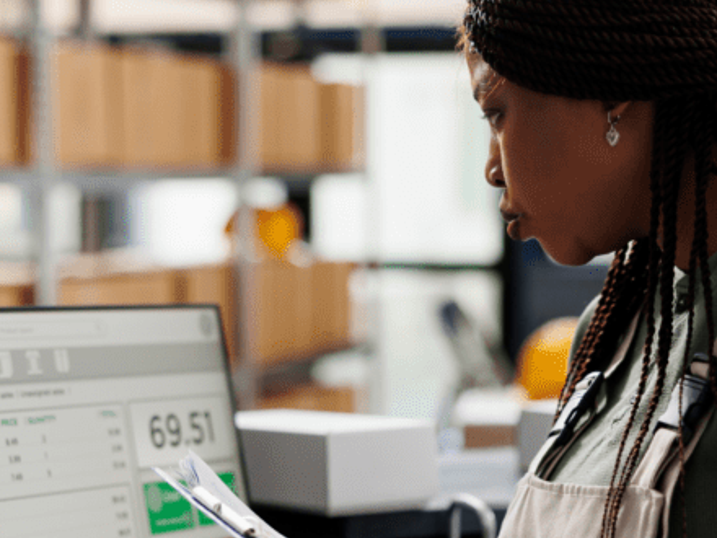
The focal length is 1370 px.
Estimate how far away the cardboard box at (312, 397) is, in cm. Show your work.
Edge pixels: (259, 398), (355, 402)
Actual size: about 34.1 cm
Size in the image = sqrt((355 - 259)^2 + (402 - 398)^2) = 96 px
Depth = focal length * actual size / size in the image = 1370 * 34.1 / 96 = 486.6 cm
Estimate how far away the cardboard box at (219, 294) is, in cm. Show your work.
Edge pixels: (227, 264), (231, 355)
Actual size: about 29.3 cm
Size in the image = sqrt((231 - 227)^2 + (355 - 264)^2) = 91 px
Depth = focal length * actual size / size in the image = 1370 * 29.3 / 91 = 441.1 cm
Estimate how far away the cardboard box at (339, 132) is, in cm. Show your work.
Edge pixels: (341, 83), (342, 171)
Actual size: about 32.7 cm
Size in the image = sqrt((342 - 341)^2 + (171 - 83)^2) = 88 px
Depth = focal length * actual size / size in the image = 1370 * 32.7 / 88 = 509.1 cm
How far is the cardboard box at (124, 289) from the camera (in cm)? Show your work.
Edge pixels: (58, 289), (176, 287)
Actual size: about 33.0 cm
Size in the image = sqrt((176 - 58)^2 + (289 - 287)^2) = 118 px
Depth = focal length * actual size / size in the image = 1370 * 33.0 / 118 = 383.1 cm
